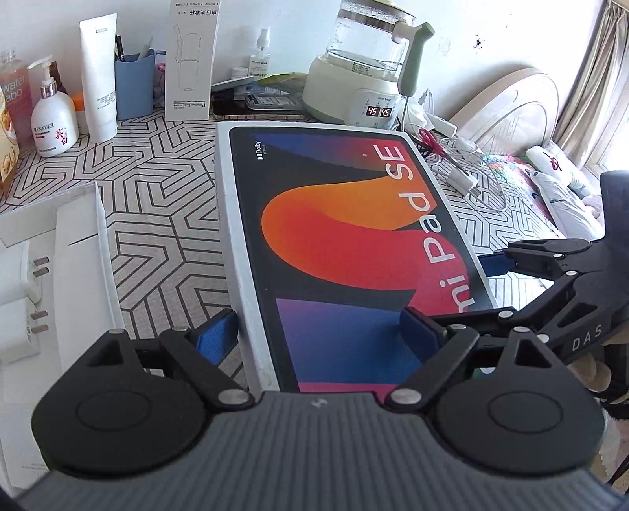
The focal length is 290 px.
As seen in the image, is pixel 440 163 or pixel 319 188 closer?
pixel 319 188

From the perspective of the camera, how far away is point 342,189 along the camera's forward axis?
19.8cm

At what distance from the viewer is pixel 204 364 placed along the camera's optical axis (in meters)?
0.07

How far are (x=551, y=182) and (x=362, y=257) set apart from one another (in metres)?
1.37

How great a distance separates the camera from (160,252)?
0.23 meters

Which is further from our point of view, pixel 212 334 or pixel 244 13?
pixel 244 13

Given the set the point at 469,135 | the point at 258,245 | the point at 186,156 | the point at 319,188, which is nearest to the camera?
the point at 258,245

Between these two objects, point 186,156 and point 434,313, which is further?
point 186,156

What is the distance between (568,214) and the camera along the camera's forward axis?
83.8cm

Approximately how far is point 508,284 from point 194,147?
1.425ft

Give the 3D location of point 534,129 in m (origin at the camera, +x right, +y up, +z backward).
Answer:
(1.325, 0.696, -1.332)

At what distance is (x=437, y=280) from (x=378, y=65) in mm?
382

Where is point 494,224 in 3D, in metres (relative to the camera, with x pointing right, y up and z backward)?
(0.271, 0.029, -0.393)

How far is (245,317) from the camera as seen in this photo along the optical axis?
12.9 centimetres

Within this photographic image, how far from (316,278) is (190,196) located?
7.62 inches

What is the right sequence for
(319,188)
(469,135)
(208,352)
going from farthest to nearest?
(469,135), (319,188), (208,352)

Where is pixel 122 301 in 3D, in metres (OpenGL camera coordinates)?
(-0.150, -0.045, -0.185)

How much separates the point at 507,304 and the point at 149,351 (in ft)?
1.11

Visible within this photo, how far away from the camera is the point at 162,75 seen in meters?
0.37

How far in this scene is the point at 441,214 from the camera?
0.21 m

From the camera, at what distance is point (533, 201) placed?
956mm

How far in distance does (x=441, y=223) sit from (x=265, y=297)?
14.4 centimetres

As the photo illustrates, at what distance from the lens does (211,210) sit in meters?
0.27
